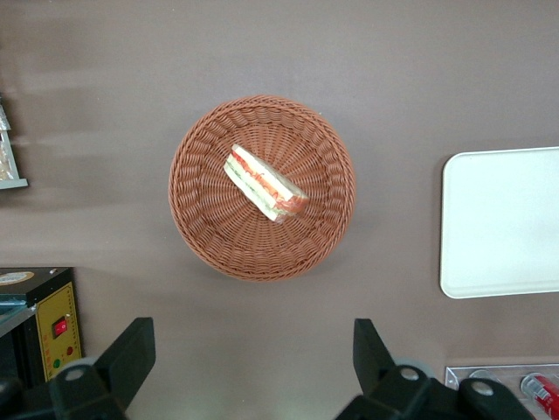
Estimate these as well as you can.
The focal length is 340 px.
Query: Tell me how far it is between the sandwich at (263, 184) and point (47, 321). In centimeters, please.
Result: 40.4
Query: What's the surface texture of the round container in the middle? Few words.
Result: Woven, wicker-like
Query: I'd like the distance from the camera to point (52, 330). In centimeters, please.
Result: 54.0
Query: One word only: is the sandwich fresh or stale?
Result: Unknown
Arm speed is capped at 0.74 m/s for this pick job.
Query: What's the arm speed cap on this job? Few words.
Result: 0.74 m/s
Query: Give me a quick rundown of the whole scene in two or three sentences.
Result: A round brown basket holding a sandwich sits on a grey surface, with a white tray to its right. A black and yellow box with a red switch is at the lower left, and a clear container with a red can-like item is at the lower right. Two black gripper fingers show at the bottom edge.
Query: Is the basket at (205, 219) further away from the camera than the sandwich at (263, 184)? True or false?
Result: true
